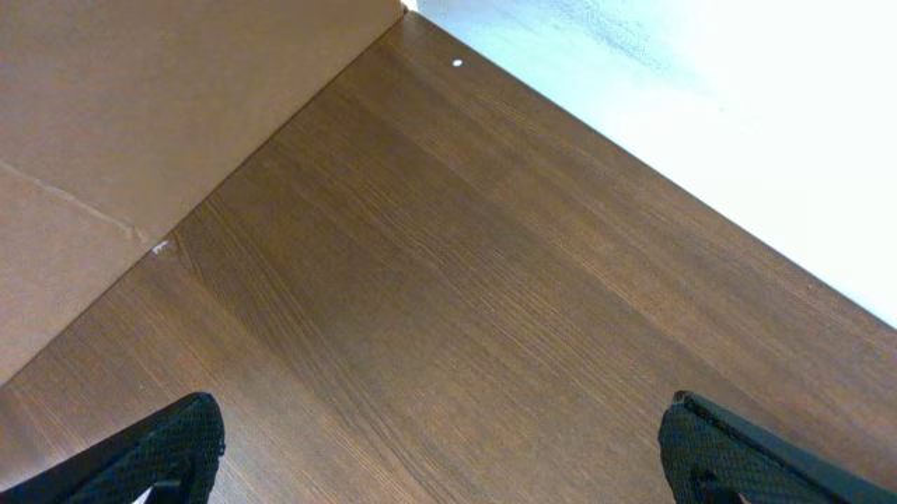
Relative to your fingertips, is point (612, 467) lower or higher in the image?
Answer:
In the image, point (612, 467) appears lower than the fingertips.
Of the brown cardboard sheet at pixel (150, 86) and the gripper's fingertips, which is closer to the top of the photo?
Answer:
The brown cardboard sheet at pixel (150, 86) is nearer the top of the photo than the gripper's fingertips.
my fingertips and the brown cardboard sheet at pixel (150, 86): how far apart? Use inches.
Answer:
The brown cardboard sheet at pixel (150, 86) is 17.1in away.
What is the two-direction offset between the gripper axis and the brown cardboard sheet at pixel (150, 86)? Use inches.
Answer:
To line the gripper up with the brown cardboard sheet at pixel (150, 86) in its own frame, it should move 10.3in to the left and 1.2in up.
